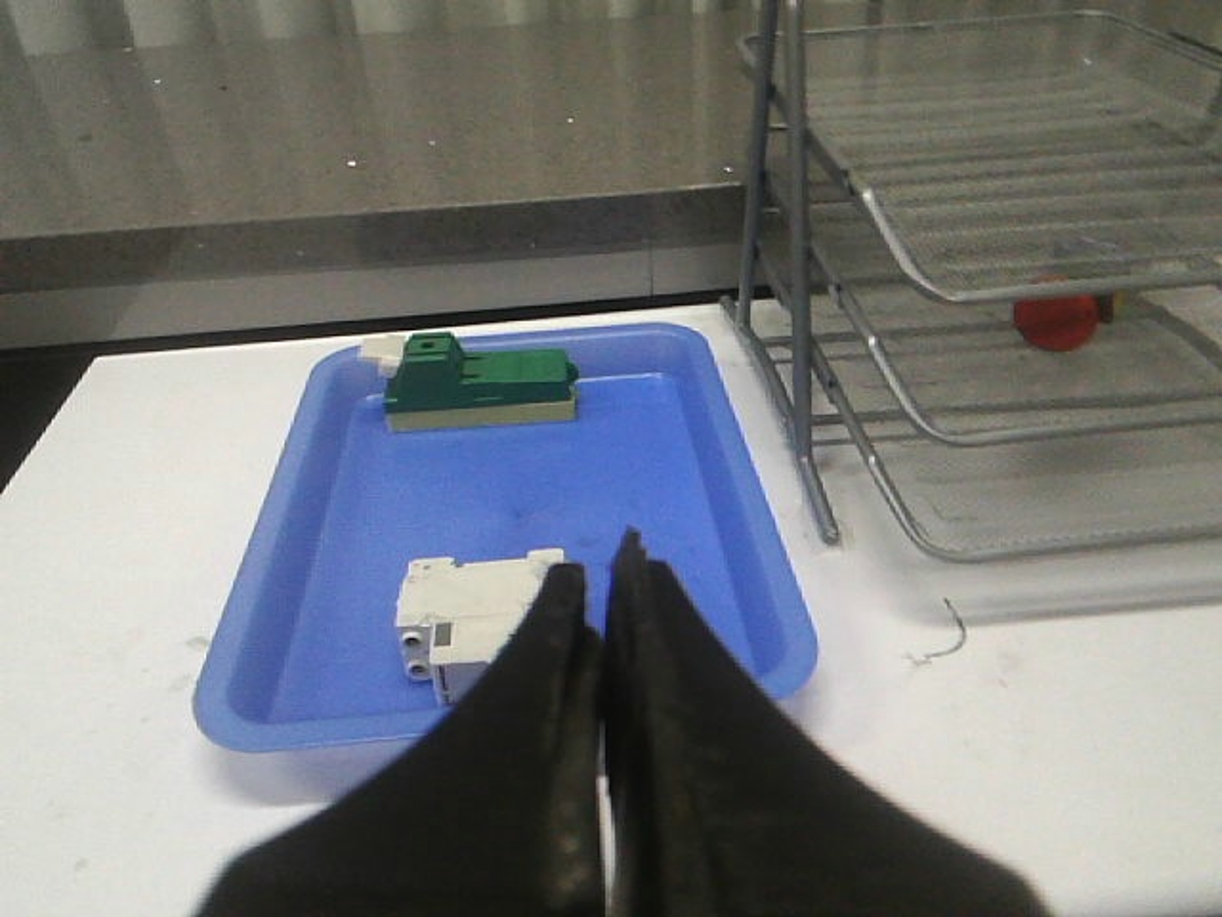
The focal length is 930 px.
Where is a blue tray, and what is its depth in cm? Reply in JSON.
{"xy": [302, 669], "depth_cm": 42.9}
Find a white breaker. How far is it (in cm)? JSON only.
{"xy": [461, 610], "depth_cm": 40.8}
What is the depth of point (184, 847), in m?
0.362
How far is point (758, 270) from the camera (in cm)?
72.3
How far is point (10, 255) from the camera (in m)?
0.656
